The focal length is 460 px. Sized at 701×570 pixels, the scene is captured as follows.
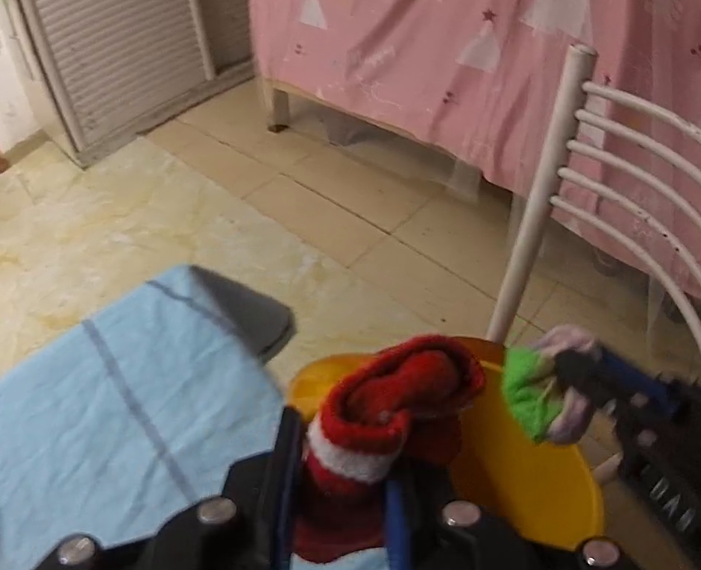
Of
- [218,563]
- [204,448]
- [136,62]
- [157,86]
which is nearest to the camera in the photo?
[218,563]

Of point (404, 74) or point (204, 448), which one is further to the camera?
point (404, 74)

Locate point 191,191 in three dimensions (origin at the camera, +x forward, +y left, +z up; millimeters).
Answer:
(1609, 585, 353)

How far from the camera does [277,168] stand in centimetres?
167.3

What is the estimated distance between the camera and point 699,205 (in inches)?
34.22

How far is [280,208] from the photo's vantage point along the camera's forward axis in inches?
59.81

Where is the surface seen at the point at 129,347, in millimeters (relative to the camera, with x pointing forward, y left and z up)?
(273, 144, -39)

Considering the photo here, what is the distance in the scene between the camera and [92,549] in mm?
61

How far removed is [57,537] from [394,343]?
3.338ft

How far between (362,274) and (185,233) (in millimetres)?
617

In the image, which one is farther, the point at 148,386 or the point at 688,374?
the point at 688,374

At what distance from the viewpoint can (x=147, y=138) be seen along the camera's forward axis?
1.90 metres

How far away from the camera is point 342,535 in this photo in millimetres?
97

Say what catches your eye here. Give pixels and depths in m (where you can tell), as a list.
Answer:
- white cuff (349, 456): 0.088 m
- yellow basin (533, 483)
- light blue cloth (93, 430): 0.236 m

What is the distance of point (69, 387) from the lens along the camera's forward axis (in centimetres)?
25.4

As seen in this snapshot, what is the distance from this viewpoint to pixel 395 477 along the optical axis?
9.1cm

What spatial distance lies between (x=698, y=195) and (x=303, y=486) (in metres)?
1.17

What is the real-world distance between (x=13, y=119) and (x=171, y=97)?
3.048ft
